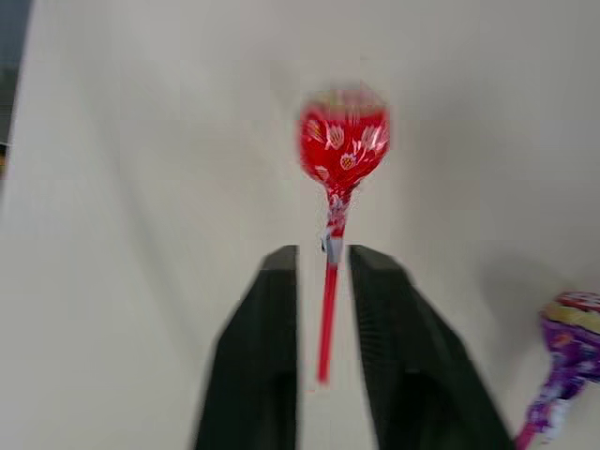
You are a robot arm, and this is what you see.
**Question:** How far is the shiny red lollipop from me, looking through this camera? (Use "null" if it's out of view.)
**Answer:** approx. 10.6 centimetres

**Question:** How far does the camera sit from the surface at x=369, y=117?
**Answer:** approx. 10.6 centimetres

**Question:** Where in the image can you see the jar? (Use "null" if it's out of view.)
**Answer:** null

